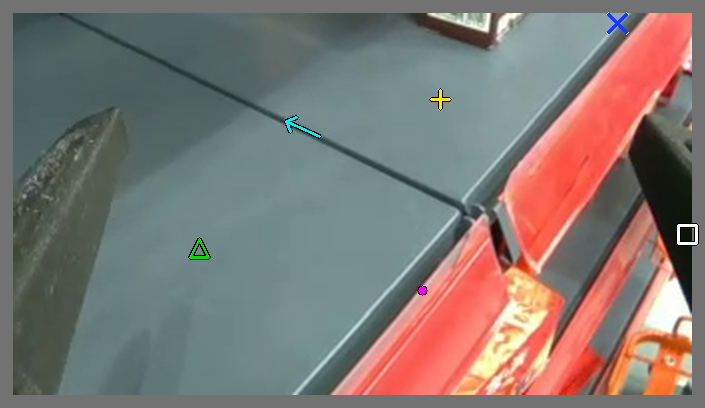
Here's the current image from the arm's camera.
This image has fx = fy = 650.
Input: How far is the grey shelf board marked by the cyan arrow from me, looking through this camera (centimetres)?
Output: 31.1 cm
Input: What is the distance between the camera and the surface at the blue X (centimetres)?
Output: 37.4 cm
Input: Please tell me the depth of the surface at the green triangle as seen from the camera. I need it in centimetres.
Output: 25.4 cm
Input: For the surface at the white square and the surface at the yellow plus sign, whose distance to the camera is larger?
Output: the surface at the yellow plus sign
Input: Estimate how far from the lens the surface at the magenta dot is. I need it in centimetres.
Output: 23.6 cm
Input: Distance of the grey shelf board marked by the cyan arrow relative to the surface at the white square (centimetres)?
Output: 22.5 cm
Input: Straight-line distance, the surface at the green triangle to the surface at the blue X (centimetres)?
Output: 27.1 cm
